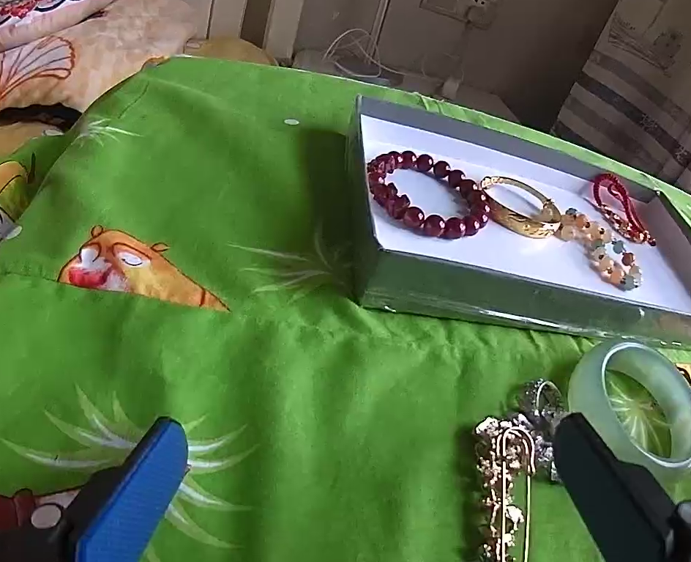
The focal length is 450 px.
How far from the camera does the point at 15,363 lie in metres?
0.13

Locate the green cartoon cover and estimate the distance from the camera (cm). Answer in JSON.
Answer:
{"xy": [241, 371], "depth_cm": 15.3}

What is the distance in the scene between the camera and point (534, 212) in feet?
0.95

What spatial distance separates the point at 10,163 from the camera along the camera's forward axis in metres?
0.29

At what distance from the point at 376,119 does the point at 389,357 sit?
0.19 meters

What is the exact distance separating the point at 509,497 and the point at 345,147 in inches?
9.15

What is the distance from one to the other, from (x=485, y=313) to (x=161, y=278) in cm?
13.9

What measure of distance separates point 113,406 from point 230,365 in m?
0.04

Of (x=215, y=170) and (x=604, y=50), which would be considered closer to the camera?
(x=215, y=170)

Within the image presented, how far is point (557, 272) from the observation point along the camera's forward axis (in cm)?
24.3

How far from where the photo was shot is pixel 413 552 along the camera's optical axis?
119 millimetres

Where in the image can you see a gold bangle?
(520,213)

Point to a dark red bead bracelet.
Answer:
[428,195]

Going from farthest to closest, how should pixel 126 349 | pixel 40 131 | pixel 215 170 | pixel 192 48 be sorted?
pixel 192 48
pixel 40 131
pixel 215 170
pixel 126 349

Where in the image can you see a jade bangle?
[637, 407]

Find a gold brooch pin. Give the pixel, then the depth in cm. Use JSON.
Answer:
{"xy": [505, 510], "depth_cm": 12.9}

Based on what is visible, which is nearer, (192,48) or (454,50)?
(192,48)

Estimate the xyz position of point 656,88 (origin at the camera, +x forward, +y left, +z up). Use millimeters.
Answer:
(673, -607, 389)

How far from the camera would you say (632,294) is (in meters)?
0.25

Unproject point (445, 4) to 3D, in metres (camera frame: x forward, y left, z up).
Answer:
(0.893, -0.224, 0.650)

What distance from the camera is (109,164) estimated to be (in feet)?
0.72

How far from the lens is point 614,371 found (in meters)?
0.20

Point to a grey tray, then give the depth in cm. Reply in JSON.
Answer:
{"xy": [527, 305], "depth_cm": 19.0}
